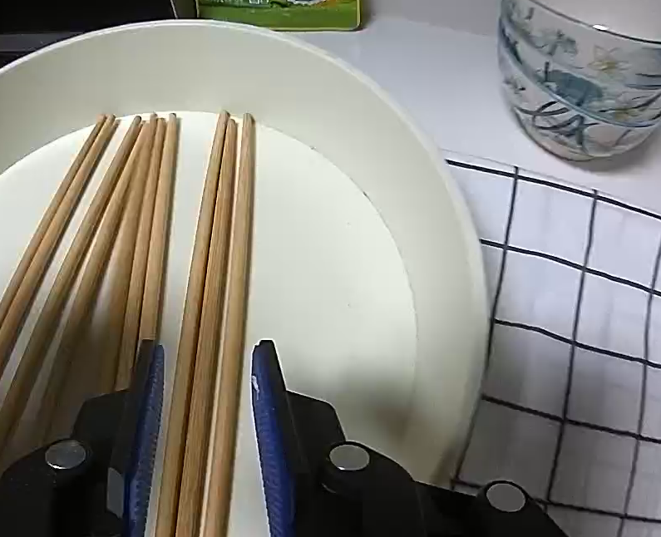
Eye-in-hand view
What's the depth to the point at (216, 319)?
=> That's 8.4 in.
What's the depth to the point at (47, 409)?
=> That's 7.4 in.
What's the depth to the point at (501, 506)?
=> That's 2.8 in.
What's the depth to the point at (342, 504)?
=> That's 3.0 in.
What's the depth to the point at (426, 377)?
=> That's 7.5 in.
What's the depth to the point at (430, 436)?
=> That's 6.3 in.
